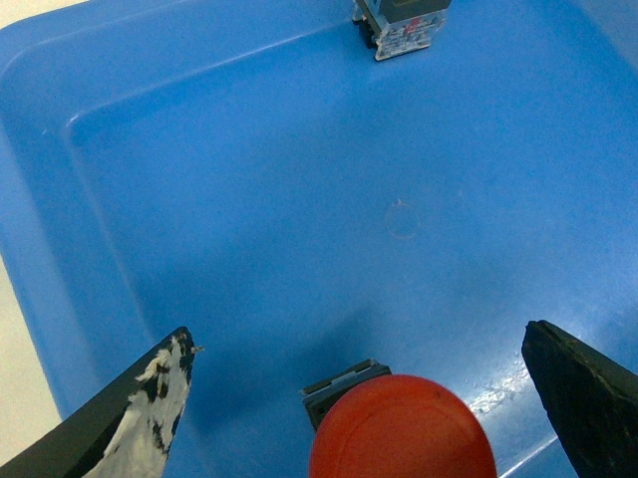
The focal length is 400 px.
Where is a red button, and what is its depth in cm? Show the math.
Location: (397, 425)
Endpoints: (320, 426), (480, 426)
Size in the image = 480 − 320 = 160 px
True size ≈ 3.2 cm
Distance = focal length × true size / size in the image = 400 × 3.2 / 160 = 8.0 cm
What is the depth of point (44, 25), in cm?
14.5
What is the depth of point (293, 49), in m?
0.187
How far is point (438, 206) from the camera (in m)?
0.175
